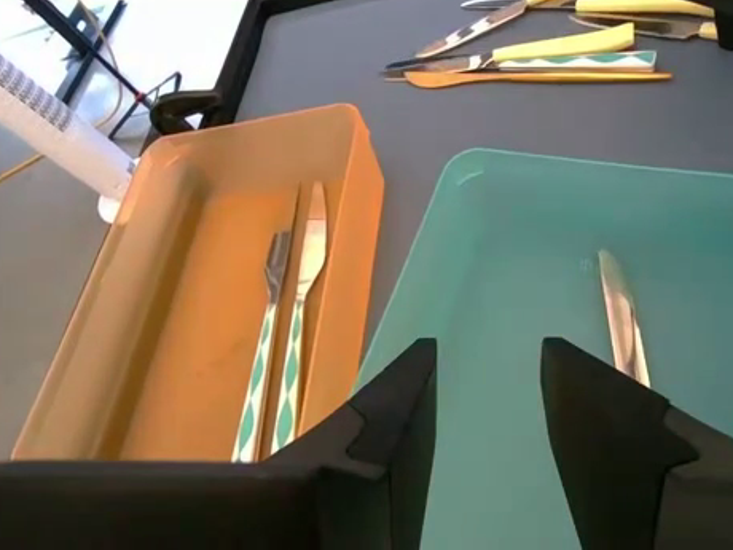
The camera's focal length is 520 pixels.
<question>Which side of the image would the teal tray seen at x=482, y=263 move toward on its way to the orange tray seen at x=164, y=295, the left or the right?</question>
<answer>Left.</answer>
<question>Along the gripper's pointing axis, does a displacement of 370 millimeters bring the fingertips beyond the plane level with the teal tray seen at x=482, y=263? Return a boolean.</question>
<answer>True</answer>
<question>moving the gripper 500 millimeters forward: do the fingertips end up past the orange tray seen at x=164, y=295? Return a boolean.</question>
<answer>True</answer>
